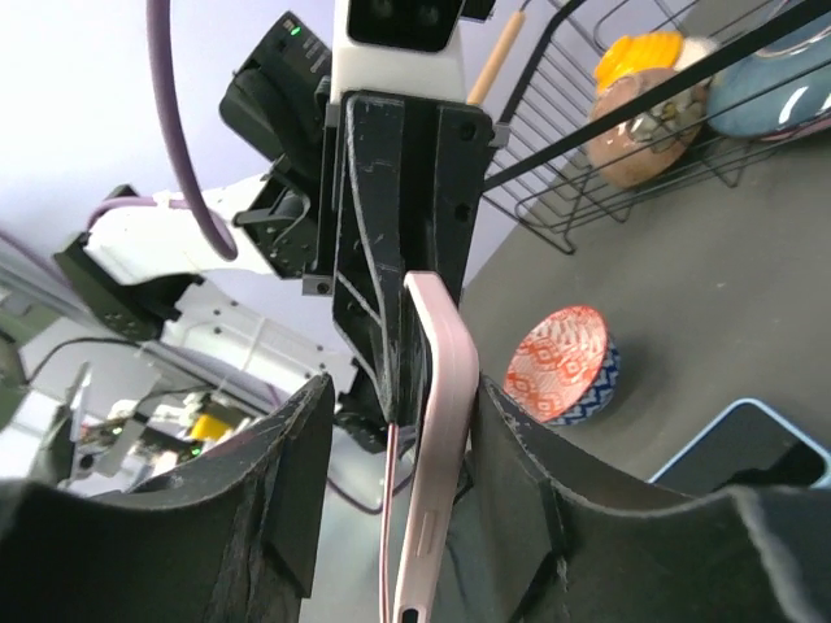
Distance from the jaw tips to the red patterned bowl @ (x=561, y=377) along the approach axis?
18.9 centimeters along the approach axis.
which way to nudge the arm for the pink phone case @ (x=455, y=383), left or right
Right, no doubt.
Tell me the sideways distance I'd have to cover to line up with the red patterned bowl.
14.5 centimeters to the right, more or less.
